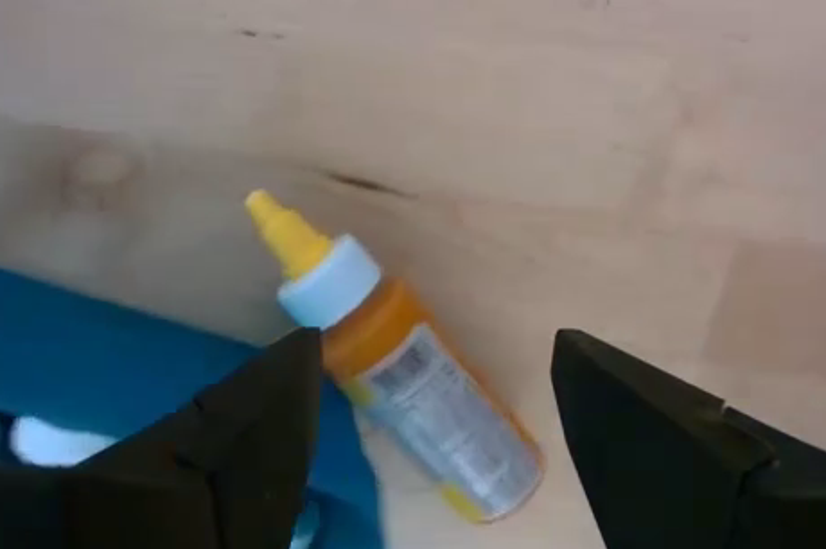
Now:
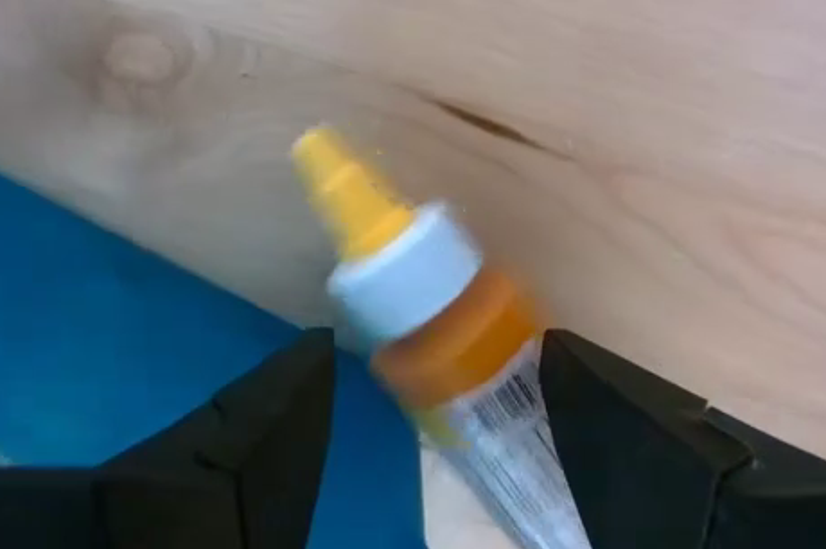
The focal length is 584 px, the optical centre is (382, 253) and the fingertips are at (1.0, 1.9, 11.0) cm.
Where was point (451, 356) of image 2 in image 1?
[365, 338]
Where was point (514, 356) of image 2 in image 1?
[409, 334]
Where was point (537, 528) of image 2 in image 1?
[438, 460]
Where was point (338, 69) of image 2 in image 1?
[252, 157]
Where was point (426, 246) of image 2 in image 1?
[343, 263]
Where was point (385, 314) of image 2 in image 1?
[317, 313]
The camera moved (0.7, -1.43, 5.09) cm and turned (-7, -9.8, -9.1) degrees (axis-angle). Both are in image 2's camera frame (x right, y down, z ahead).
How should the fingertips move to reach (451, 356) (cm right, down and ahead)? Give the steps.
Match in image 1: (365, 338)
Lens distortion: small
With the camera's turn undone = (365, 338) rotated by (7, 9.8, 9.1) degrees = (457, 271)
Disparity in y = 271 - 356 = -85 px
Pixels from centre = 271 - 253 = 18 px
Depth = (focal length · move down - pixels from centre · move ahead) / disparity = (584 · (-1.43) - 18 · 5.09) / (-85) = (-835.12 - 91.62) / (-85) = -926.74 / (-85) = 10.9 cm
Right of the camera = (x - centre x) · depth / focal length = (451 - 382) · 10.9 / 584 = 1.3 cm
Down from the camera = (y - centre y) · depth / focal length = (356 - 253) · 10.9 / 584 = 1.9 cm
Offset = (right, down, depth) - fingertips = (1.3, 1.9, 10.9) - (1.0, 1.9, 11.0) = (0.3, 0.0, -0.1) cm
Between the fingers? yes
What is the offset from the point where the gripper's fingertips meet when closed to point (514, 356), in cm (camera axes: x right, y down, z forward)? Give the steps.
Match in image 1: (409, 334)
Lens distortion: small
With the camera's turn undone = (409, 334) rotated by (7, 9.8, 9.1) degrees = (502, 274)
Disparity in y = 274 - 356 = -82 px
Pixels from centre = 274 - 253 = 21 px
Depth = (focal length · move down - pixels from centre · move ahead) / disparity = (584 · (-1.43) - 21 · 5.09) / (-82) = (-835.12 - 106.89) / (-82) = -942.01 / (-82) = 11.5 cm
Right of the camera = (x - centre x) · depth / focal length = (514 - 382) · 11.5 / 584 = 2.6 cm
Down from the camera = (y - centre y) · depth / focal length = (356 - 253) · 11.5 / 584 = 2.0 cm
Offset = (right, down, depth) - fingertips = (2.6, 2.0, 11.5) - (1.0, 1.9, 11.0) = (1.6, 0.1, 0.5) cm
Between the fingers? yes
